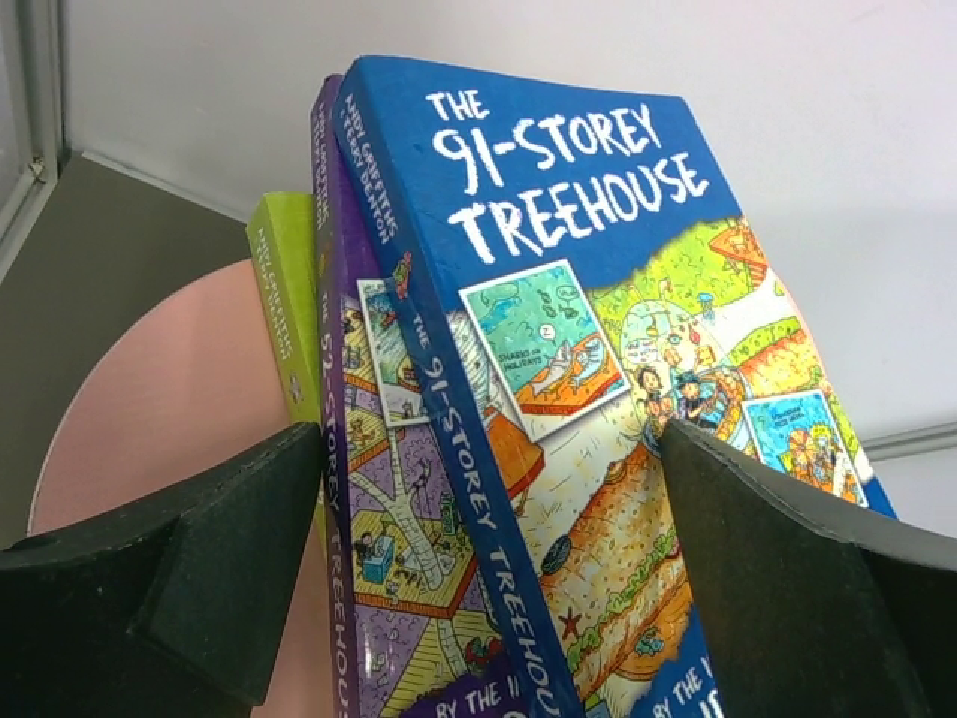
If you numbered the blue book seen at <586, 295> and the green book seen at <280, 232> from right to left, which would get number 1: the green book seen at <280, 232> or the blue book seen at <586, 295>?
The blue book
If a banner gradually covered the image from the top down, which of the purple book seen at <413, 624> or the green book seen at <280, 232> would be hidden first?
The green book
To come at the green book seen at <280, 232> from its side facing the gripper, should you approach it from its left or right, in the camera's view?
Right
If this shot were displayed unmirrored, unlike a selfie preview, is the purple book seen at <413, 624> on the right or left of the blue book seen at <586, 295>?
Left
